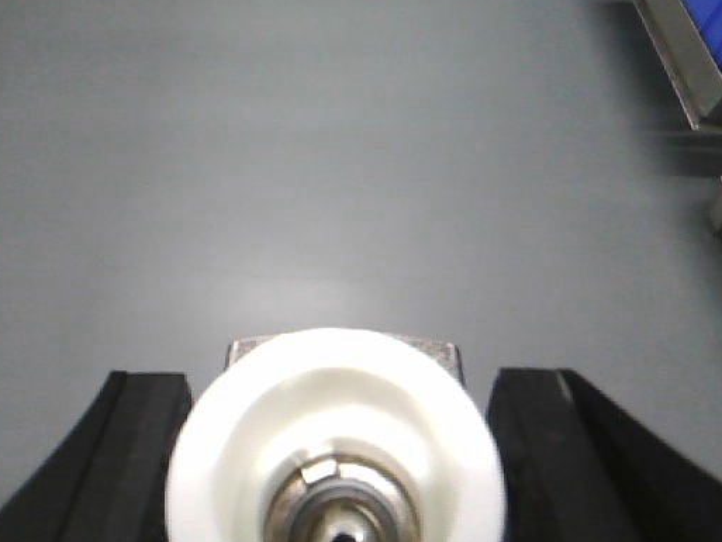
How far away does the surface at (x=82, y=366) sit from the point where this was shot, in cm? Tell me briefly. The range from the camera to the surface at (x=82, y=366) is 122.8 centimetres.
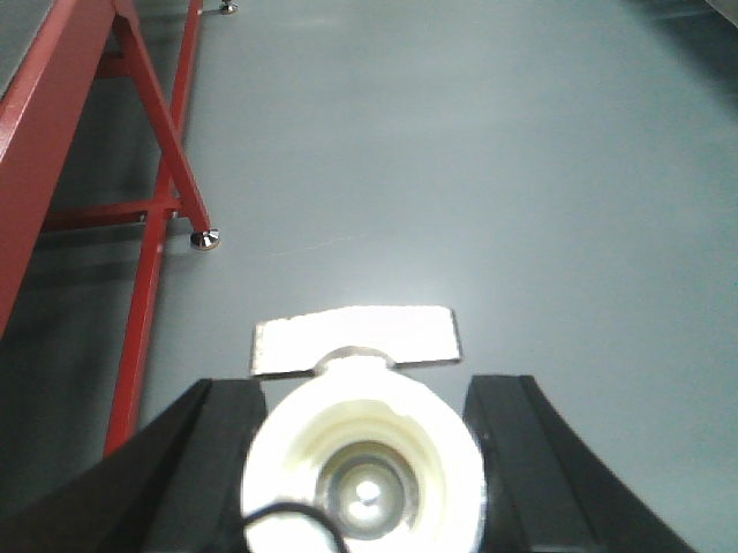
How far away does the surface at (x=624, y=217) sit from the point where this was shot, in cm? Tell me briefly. The range from the camera to the surface at (x=624, y=217) is 155.3 centimetres.
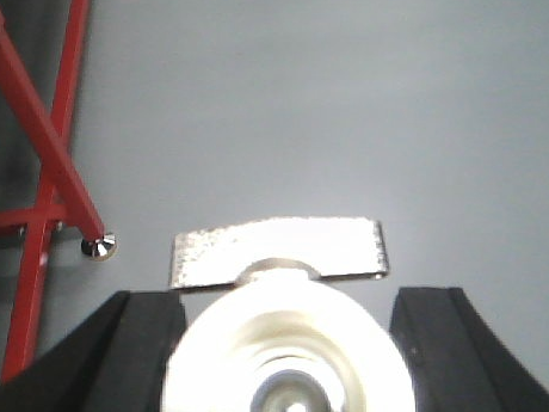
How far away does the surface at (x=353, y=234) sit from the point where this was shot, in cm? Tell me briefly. The range from the camera to the surface at (x=353, y=234) is 26.7 centimetres.
